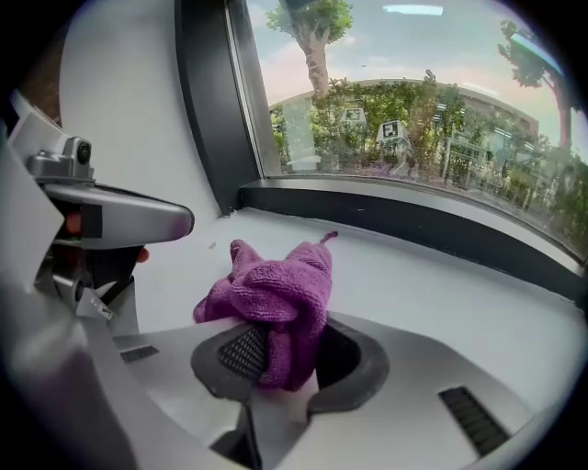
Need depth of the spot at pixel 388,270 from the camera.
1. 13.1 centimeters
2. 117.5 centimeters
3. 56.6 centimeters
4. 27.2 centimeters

1

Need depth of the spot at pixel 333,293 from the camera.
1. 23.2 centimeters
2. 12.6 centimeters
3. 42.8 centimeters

2

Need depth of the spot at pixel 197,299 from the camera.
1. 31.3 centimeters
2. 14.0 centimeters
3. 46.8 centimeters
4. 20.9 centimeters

2

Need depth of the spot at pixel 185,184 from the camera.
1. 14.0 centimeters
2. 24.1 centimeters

2

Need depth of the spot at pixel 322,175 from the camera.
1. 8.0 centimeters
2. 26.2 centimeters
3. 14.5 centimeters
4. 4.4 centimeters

2

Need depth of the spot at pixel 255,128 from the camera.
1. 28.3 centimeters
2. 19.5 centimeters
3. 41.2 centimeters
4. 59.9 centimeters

1

